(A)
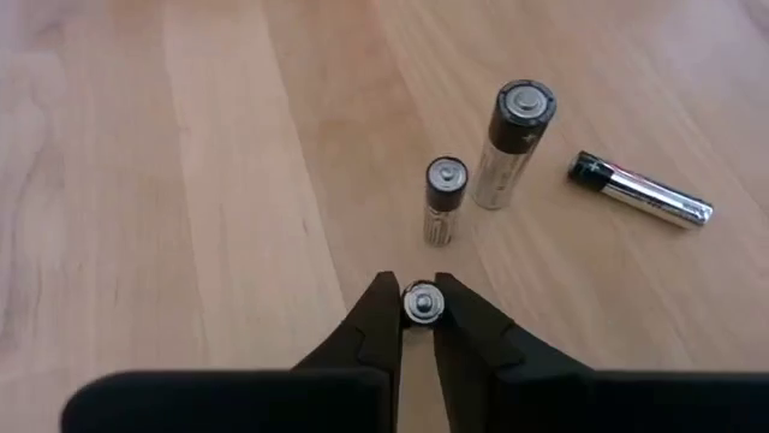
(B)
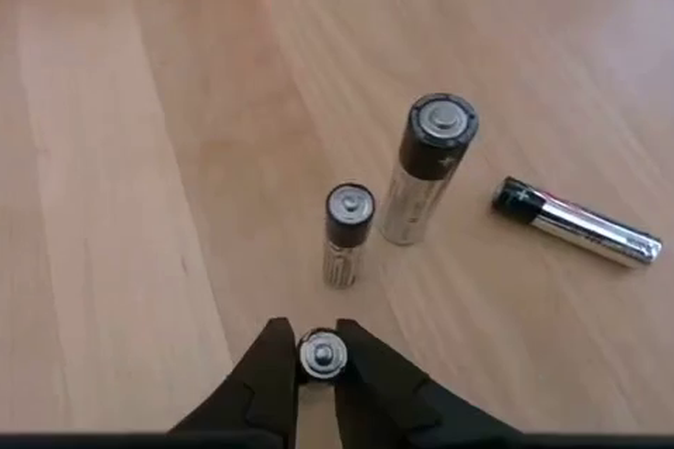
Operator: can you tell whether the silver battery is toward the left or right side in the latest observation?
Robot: right
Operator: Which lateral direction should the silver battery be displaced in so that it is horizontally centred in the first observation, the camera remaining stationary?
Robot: left
